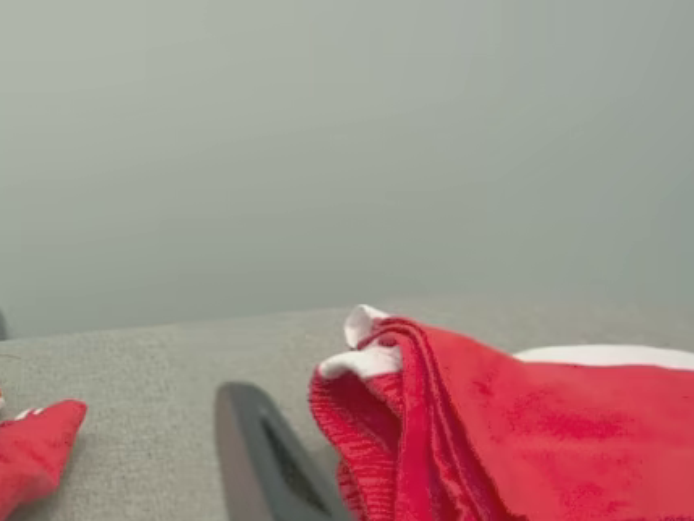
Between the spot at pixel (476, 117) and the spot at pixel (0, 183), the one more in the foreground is the spot at pixel (0, 183).
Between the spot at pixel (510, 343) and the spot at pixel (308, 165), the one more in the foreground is the spot at pixel (510, 343).
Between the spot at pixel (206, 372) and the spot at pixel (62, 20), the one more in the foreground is the spot at pixel (206, 372).
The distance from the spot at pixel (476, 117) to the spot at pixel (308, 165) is 13 centimeters.
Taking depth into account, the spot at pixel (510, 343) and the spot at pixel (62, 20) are 38 centimeters apart.
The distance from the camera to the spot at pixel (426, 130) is 67 centimeters.
